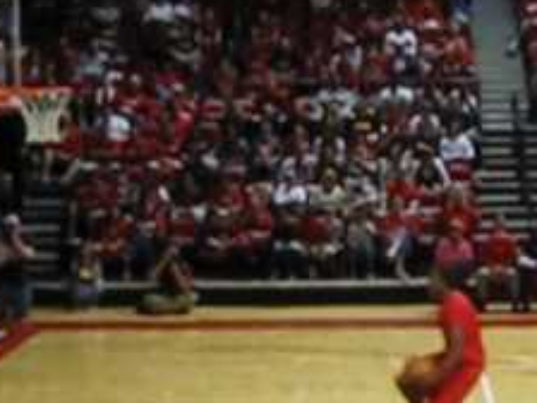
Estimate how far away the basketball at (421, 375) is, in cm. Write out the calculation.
Edge pixels: (396, 375), (441, 375)
True span: about 28.9 cm
Span in pixels = 441 - 396 = 45 px
Focal length: about 1720 px
Distance from the camera = focal length * true span / span in pixels = 1720 * 28.9 / 45 = 1104.6 cm
